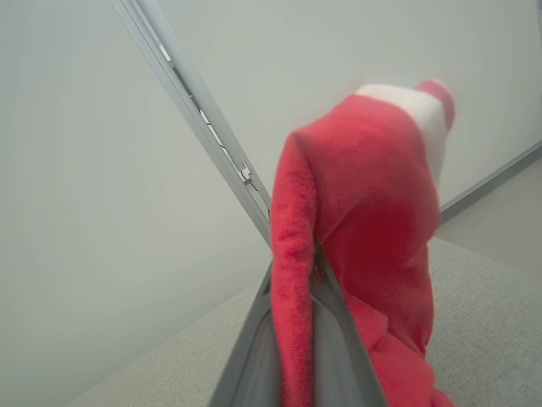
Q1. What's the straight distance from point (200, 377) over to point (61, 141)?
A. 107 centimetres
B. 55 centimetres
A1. B.

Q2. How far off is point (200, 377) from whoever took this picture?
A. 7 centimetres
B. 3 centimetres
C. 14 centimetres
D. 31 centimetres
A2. D.

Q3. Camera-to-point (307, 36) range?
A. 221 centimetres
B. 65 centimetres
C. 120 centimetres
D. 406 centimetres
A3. B.

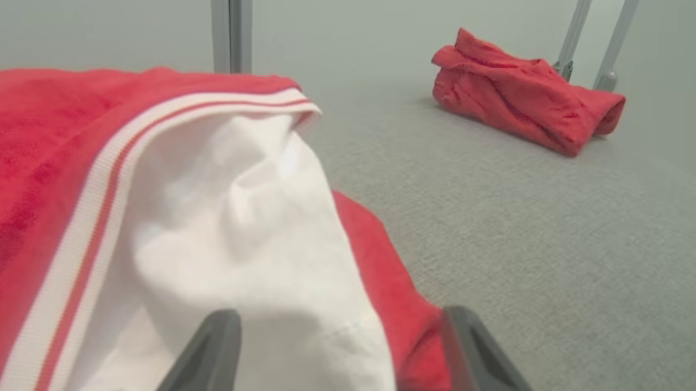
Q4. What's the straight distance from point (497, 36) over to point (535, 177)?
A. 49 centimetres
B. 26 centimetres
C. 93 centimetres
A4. C.

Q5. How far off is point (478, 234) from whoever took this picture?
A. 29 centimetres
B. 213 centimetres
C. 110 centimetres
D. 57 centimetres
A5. A.

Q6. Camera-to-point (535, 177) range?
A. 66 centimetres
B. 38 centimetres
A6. B.

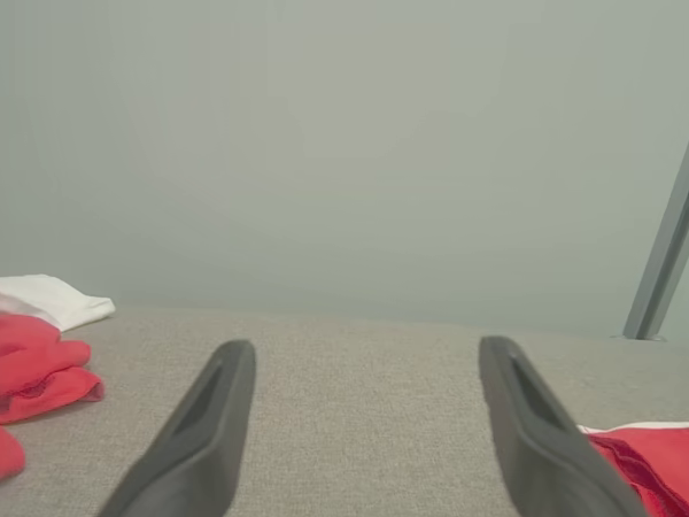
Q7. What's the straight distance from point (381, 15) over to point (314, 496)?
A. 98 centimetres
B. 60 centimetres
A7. B.

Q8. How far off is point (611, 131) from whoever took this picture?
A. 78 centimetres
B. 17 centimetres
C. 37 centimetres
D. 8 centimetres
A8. A.

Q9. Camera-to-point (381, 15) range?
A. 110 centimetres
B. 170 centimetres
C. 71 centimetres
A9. C.

